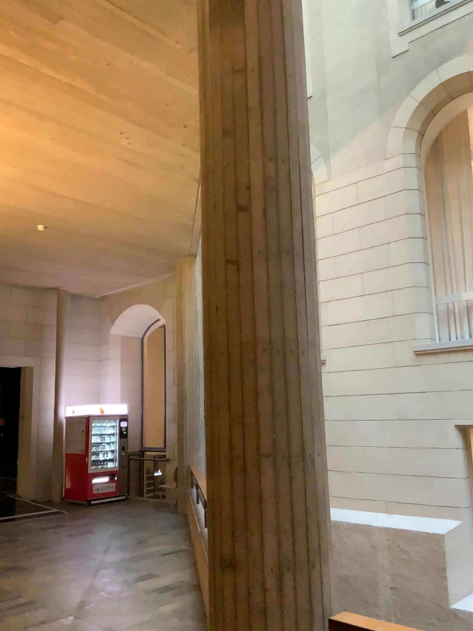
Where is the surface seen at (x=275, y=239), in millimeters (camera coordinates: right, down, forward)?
(167, -330, 2473)

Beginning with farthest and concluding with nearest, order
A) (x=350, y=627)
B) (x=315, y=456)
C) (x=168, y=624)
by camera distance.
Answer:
(x=168, y=624)
(x=315, y=456)
(x=350, y=627)

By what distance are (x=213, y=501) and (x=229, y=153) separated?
154 centimetres

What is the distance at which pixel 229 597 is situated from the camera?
2.27 meters

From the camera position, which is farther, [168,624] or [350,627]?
[168,624]

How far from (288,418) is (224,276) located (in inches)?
26.6

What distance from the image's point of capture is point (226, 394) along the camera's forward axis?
7.93 feet

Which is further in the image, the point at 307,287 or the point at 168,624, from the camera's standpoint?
the point at 168,624

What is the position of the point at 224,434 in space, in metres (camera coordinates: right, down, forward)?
(-0.05, 0.50, 2.39)

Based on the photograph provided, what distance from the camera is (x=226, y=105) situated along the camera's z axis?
8.71 feet

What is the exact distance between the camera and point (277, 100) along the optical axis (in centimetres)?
260

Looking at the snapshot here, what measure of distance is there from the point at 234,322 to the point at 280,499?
75 centimetres

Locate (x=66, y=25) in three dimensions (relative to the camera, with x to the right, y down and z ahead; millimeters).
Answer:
(-1306, -2227, 4361)

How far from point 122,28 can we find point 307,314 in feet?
10.7

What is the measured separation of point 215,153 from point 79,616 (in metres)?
4.04

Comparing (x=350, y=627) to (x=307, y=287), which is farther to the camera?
(x=307, y=287)

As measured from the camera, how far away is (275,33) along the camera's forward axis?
8.70ft

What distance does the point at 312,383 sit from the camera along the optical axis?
2.47m

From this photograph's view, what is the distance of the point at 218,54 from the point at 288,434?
181 centimetres

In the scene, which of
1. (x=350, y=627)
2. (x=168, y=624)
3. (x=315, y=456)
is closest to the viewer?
(x=350, y=627)

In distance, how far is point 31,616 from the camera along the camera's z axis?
4.70 m

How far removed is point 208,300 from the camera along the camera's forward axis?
8.35 ft

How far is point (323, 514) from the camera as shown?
2.39m
